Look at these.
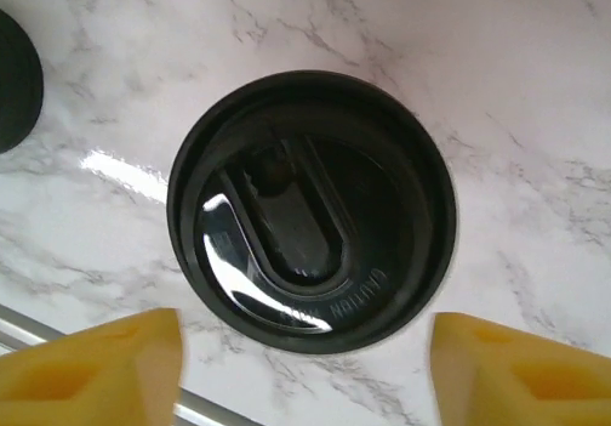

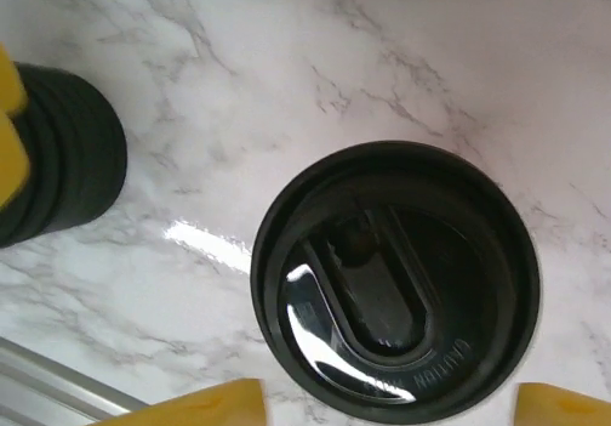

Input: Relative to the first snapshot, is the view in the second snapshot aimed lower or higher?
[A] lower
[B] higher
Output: [B]
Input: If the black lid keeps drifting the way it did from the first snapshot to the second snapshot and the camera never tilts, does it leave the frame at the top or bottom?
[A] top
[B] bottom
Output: [B]
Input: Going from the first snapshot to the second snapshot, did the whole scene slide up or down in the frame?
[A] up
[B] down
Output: [B]
